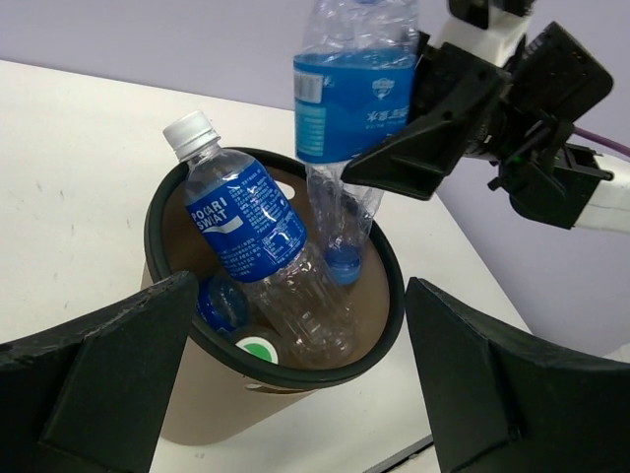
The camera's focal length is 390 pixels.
I need the approach-axis distance from the fingertips to the cap near (191, 132). Answer in a sentence.
The cap near (191, 132) lies ahead of the gripper tips, along the gripper axis, by 12.6 cm.

The distance from the gripper fingertips to the bottle near (237, 206) is what? Answer in a sentence.
The bottle near (237, 206) is located 11.5 cm from the end effector's fingertips.

Fingertips to the bin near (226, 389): how far? Answer in a sentence.
From the end effector fingertips to the bin it is 13.9 cm.

How far must I translate sideways so my jaws align with the cap near (191, 132)? Answer in a sentence.
The TCP must translate sideways to align with the cap near (191, 132), by 7.4 cm to the left.

